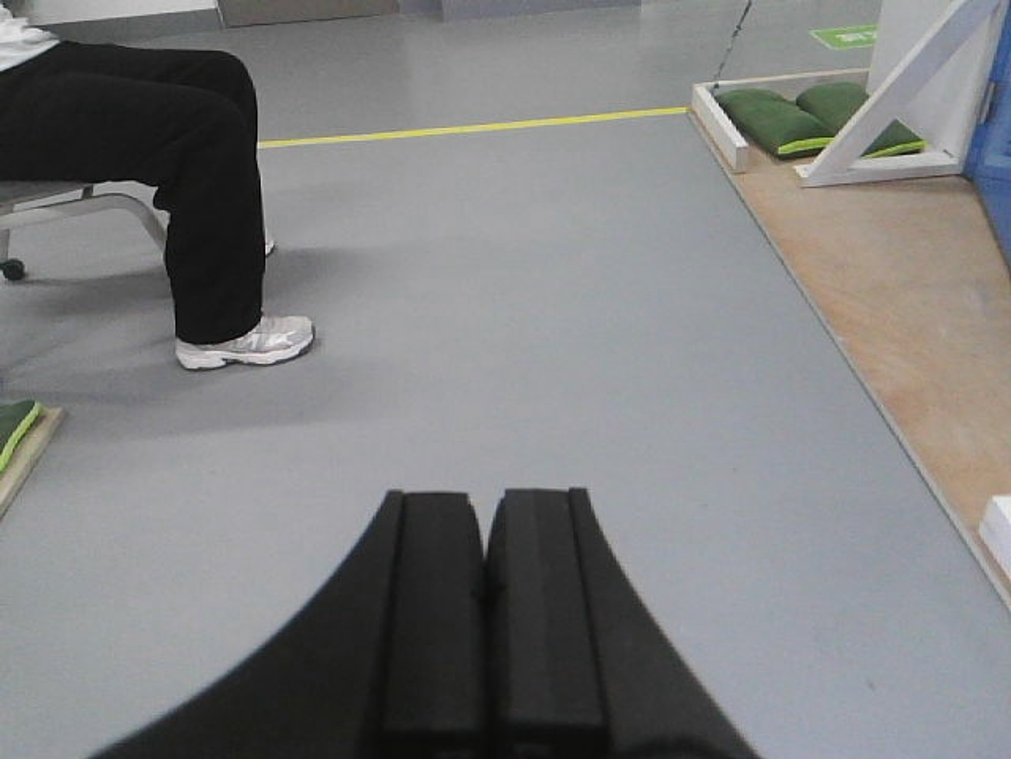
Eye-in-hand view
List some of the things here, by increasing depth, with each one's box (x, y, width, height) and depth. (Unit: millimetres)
1. white sneaker: [175, 316, 139, 54], 1666 mm
2. white wooden frame: [692, 0, 316, 187], 1904 mm
3. green sandbag: [716, 89, 118, 69], 2214 mm
4. green sandbag: [796, 82, 130, 76], 2333 mm

